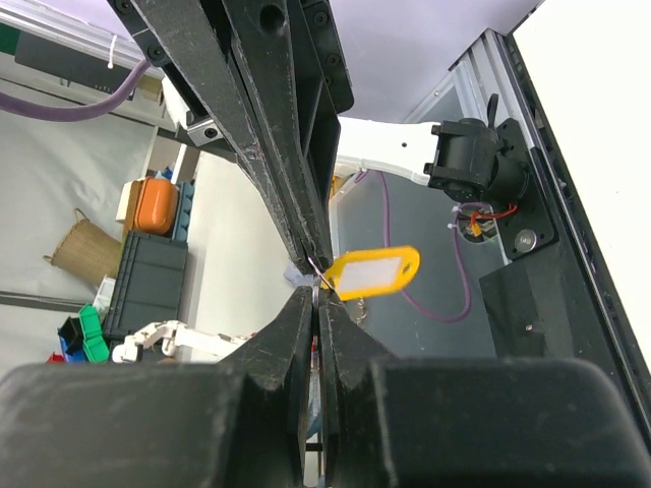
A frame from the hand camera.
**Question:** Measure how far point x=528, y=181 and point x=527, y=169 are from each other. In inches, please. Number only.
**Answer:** 0.7

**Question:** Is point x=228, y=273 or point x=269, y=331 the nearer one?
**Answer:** point x=269, y=331

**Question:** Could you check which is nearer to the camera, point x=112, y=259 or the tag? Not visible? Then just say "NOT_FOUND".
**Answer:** tag

